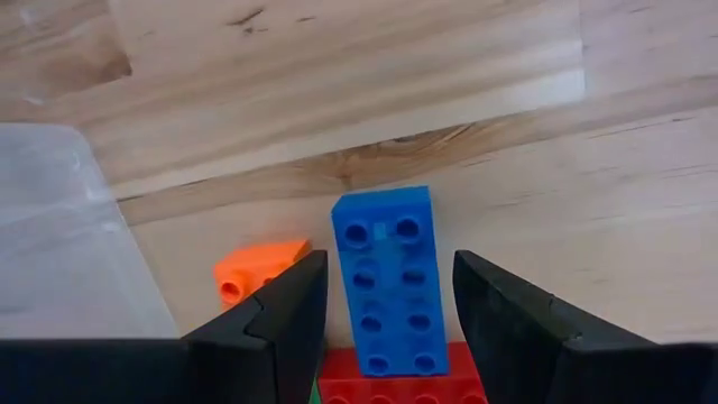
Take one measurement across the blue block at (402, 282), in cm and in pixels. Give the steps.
Actual size ≈ 3.1 cm
Endpoints: (345, 289), (438, 279)
Size in the image = sqrt((438 - 345)^2 + (289 - 279)^2) = 94 px
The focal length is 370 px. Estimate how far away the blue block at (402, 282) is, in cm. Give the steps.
Depth = focal length * actual size / size in the image = 370 * 3.1 / 94 = 12.2 cm
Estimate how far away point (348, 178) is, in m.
0.135
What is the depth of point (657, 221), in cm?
12.3
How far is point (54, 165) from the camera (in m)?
0.154
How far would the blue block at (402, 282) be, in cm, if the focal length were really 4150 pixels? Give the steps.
Depth = focal length * actual size / size in the image = 4150 * 3.1 / 94 = 136.9 cm
